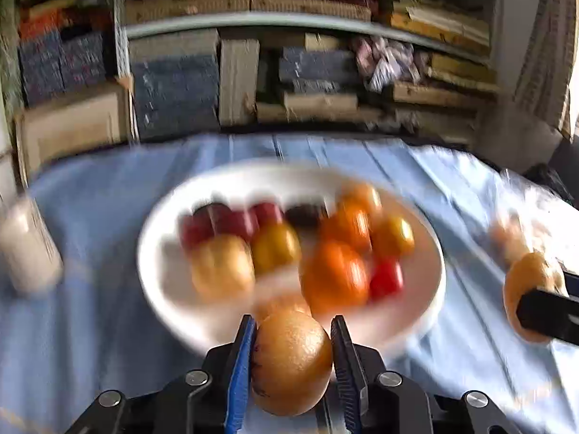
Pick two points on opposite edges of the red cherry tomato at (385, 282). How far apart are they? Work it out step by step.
Real size ≈ 2.8 cm
Edge pixels: (383, 260), (387, 296)
Apparent size = √((387 − 383)² + (296 − 260)²) = 36 px
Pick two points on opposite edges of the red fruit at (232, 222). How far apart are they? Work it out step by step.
Real size ≈ 3.5 cm
Edge pixels: (216, 218), (257, 228)
Apparent size = √((257 − 216)² + (228 − 218)²) = 42 px
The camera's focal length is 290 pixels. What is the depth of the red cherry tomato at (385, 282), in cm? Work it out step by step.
Distance from the camera = focal length × real size ÷ apparent size = 290 × 2.8 ÷ 36 = 22.6 cm
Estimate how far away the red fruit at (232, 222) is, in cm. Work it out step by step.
Distance from the camera = focal length × real size ÷ apparent size = 290 × 3.5 ÷ 42 = 24.2 cm
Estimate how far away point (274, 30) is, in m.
1.069
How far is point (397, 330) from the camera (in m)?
0.188
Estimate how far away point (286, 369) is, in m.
0.100
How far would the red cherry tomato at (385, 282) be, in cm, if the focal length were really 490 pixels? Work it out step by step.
Distance from the camera = focal length × real size ÷ apparent size = 490 × 2.8 ÷ 36 = 38.1 cm
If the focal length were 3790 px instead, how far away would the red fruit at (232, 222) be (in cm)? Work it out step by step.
Distance from the camera = focal length × real size ÷ apparent size = 3790 × 3.5 ÷ 42 = 315.8 cm
